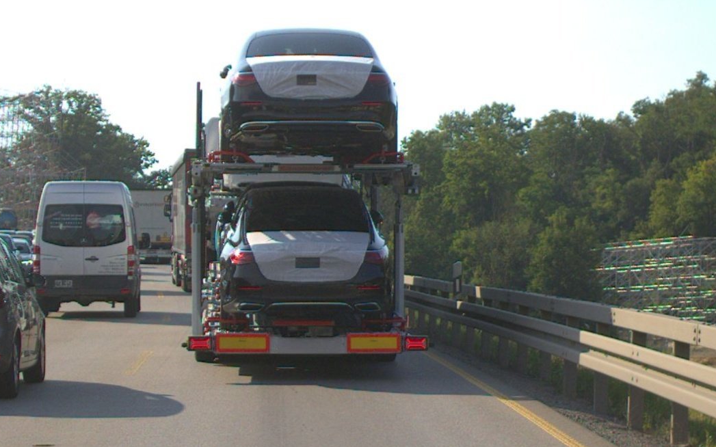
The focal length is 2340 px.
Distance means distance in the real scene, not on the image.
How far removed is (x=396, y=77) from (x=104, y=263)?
2069cm

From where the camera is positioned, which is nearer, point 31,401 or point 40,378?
point 31,401

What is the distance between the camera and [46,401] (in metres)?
21.1

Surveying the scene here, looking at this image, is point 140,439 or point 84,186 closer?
point 140,439

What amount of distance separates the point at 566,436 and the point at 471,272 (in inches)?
630

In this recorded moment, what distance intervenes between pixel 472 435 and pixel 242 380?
673cm

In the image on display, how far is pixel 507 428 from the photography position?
18.2 m

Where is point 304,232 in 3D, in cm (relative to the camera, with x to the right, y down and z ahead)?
(-56, 9, 2434)

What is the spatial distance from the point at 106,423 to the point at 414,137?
7.33 meters

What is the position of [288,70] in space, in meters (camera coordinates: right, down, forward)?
(-0.71, -1.57, 24.08)

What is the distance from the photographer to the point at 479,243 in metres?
33.6

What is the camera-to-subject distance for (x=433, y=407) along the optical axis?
20.4m

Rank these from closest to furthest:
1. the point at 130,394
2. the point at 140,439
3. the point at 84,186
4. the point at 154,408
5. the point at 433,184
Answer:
the point at 140,439
the point at 154,408
the point at 130,394
the point at 433,184
the point at 84,186

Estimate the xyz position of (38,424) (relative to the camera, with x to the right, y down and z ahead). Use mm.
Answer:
(-2526, 1577, 18484)

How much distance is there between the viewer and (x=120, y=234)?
44.2 meters

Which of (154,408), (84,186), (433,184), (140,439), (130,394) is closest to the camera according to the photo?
(140,439)

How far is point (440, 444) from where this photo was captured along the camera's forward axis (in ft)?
54.8

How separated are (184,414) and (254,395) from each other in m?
2.57

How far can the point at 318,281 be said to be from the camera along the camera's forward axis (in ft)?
79.2

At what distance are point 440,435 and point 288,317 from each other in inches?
325

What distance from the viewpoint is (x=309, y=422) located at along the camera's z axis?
1869 cm

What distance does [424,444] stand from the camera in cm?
1671

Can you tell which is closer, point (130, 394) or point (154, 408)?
point (154, 408)
